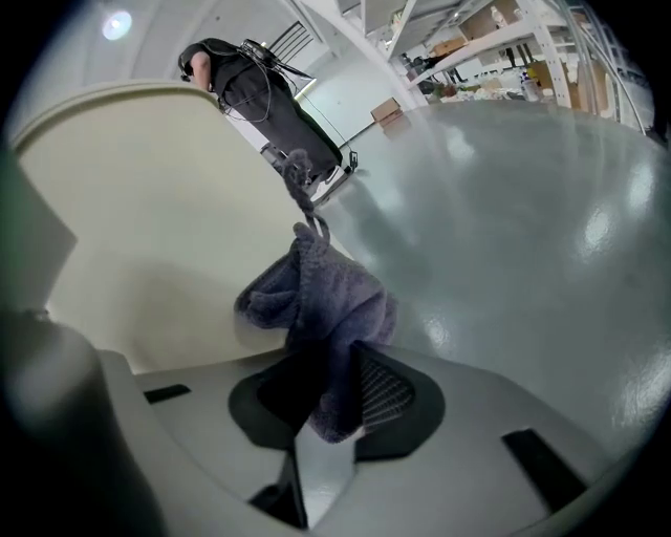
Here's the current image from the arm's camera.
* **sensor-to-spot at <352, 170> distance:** 40 inches
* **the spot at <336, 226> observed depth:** 23 inches
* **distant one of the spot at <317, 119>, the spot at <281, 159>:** The spot at <317, 119>
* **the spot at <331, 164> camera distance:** 41 inches
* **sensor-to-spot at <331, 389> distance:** 4 inches
